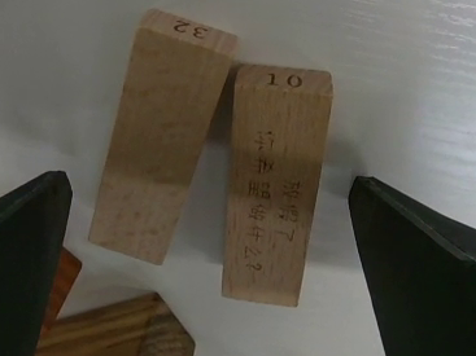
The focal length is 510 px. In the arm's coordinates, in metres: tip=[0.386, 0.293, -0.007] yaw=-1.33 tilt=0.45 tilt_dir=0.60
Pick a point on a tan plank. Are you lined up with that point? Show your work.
Tan plank: pixel (282, 102)
Spot straight below the gripper: (210, 173)
Gap right in the image ~ 0.021 m
Gap up in the image ~ 0.031 m
Image right, in the arm's axes = (cos(yaw), sin(yaw)) = (cos(-1.33), sin(-1.33)) = (0.238, -0.971)
Image up, in the arm's axes = (-sin(yaw), cos(yaw)) = (0.971, 0.238)
Move = gap right * image right + gap up * image up = 0.021 * (0.238, -0.971) + 0.031 * (0.971, 0.238) = (0.035, -0.013) m
Target = tip + move = (0.386, 0.293) + (0.035, -0.013) = (0.421, 0.280) m
Distance to move = sqrt(0.035**2 + (-0.013)**2) = 0.037 m
Lined up (within 0.02 m)? 0.037 >= 0.02, so no
